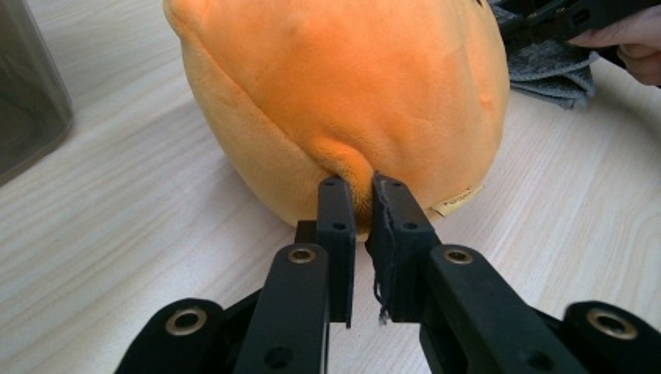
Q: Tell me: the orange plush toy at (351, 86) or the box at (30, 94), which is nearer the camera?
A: Of the box at (30, 94) and the orange plush toy at (351, 86), the one nearer the lens is the orange plush toy.
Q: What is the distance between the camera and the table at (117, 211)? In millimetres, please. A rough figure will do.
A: The depth of the table at (117, 211) is 160 mm.
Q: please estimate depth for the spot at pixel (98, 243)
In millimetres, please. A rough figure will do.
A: From where the picture was taken, the spot at pixel (98, 243) is about 151 mm away.
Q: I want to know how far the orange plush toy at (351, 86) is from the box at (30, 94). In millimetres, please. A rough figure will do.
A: Between the orange plush toy at (351, 86) and the box at (30, 94), the distance is 145 mm.
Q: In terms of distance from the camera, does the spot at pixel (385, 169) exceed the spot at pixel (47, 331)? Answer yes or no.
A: No
